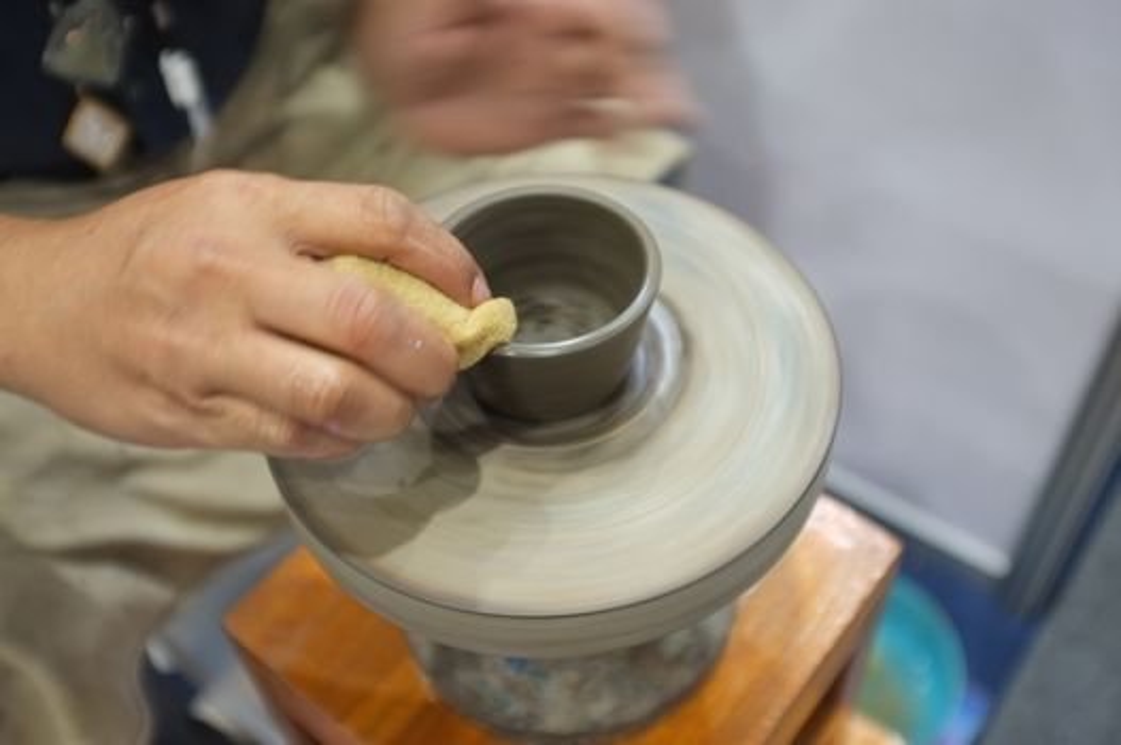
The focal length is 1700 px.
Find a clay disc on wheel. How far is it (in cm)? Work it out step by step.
Location: (600, 471)
Endpoints: (366, 603), (826, 330)
Size in the image = sqrt((826 - 366)^2 + (603 - 330)^2) = 535 px
True size: about 22.0 cm
Distance from the camera = focal length * true size / size in the image = 1700 * 22.0 / 535 = 69.9 cm
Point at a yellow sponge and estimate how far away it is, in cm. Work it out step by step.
Location: (441, 307)
Endpoints: (337, 256), (507, 341)
Size in the image = sqrt((507 - 337)^2 + (341 - 256)^2) = 190 px
True size: about 7.3 cm
Distance from the camera = focal length * true size / size in the image = 1700 * 7.3 / 190 = 65.3 cm
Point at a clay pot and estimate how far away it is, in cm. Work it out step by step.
Location: (560, 296)
Endpoints: (560, 186), (560, 418)
Size in the image = 418 - 186 = 232 px
True size: about 10.1 cm
Distance from the camera = focal length * true size / size in the image = 1700 * 10.1 / 232 = 74.0 cm
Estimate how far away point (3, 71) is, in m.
0.900
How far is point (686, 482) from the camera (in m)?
0.695
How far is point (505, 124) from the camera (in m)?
0.848
